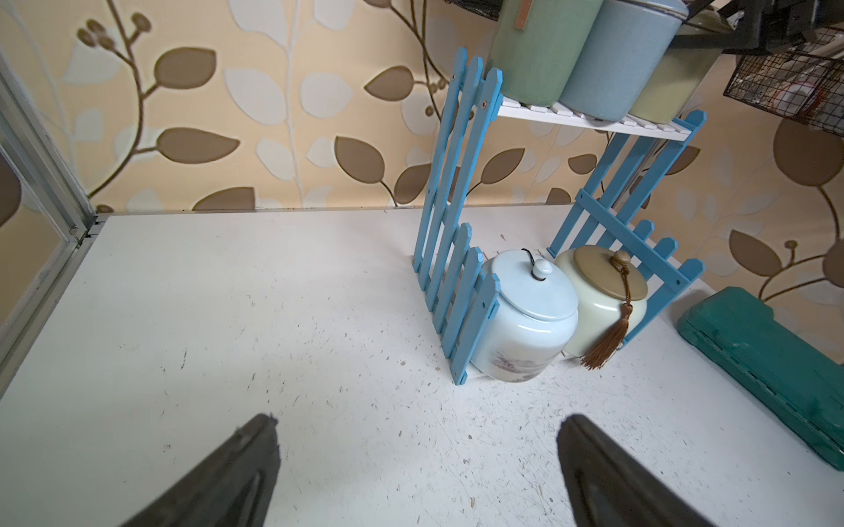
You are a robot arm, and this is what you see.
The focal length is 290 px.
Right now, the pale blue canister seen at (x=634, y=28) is 0.34 m from the gripper tips.
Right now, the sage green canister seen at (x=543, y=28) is 0.28 m from the gripper tips.
